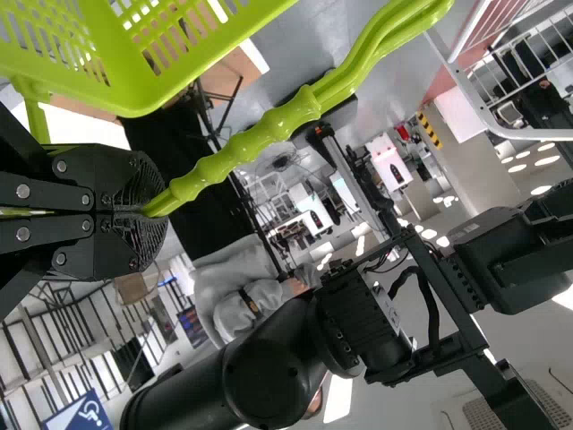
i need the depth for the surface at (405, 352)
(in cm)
around 29 cm
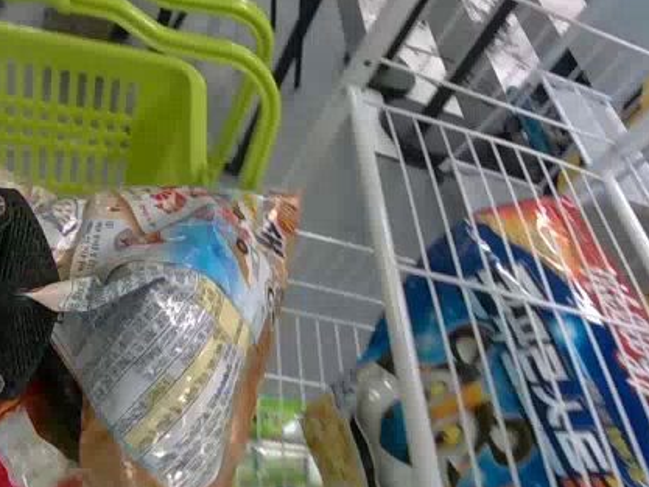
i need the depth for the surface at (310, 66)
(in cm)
around 248 cm
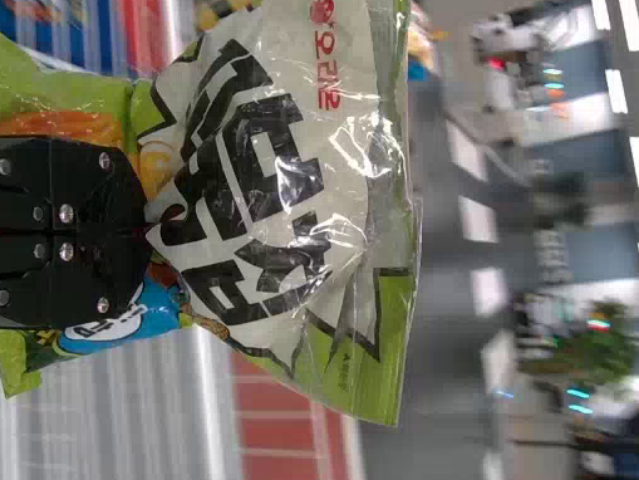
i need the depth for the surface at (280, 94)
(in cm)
around 16 cm
